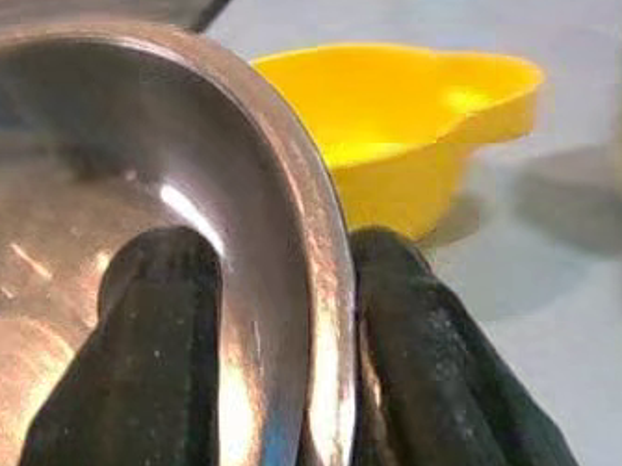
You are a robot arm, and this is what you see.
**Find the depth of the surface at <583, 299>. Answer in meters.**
About 0.236m.

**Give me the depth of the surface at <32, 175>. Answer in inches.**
The camera is 6.5in from the surface at <32, 175>.

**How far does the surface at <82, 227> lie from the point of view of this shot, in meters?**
It's about 0.156m away.

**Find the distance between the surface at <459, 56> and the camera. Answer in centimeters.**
The surface at <459, 56> sits about 26.9cm away.

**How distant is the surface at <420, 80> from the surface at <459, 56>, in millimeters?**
approx 19mm

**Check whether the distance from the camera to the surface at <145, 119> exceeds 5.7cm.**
Yes.

